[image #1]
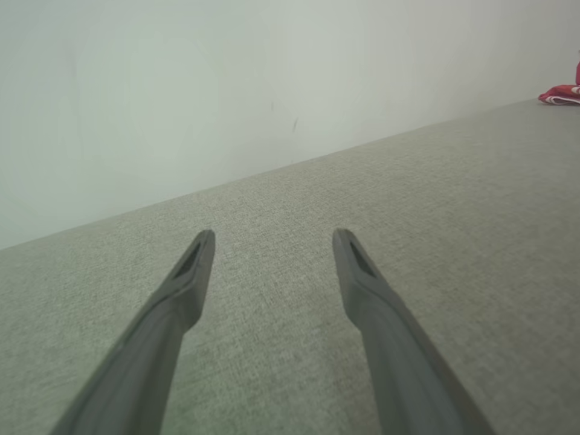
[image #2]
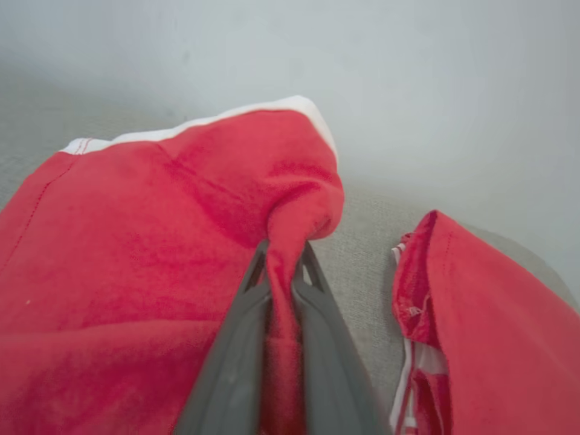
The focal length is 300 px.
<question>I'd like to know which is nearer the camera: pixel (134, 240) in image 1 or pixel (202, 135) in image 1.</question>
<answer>That's pixel (134, 240) in image 1.</answer>
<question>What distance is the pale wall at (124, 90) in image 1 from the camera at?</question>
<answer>It's roughly 37.0 cm from the lens.</answer>
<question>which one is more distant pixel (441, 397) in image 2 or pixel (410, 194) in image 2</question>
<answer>Pixel (410, 194) in image 2, I'd say.</answer>
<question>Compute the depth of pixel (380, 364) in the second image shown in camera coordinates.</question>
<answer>Its depth is about 17.6 cm.</answer>
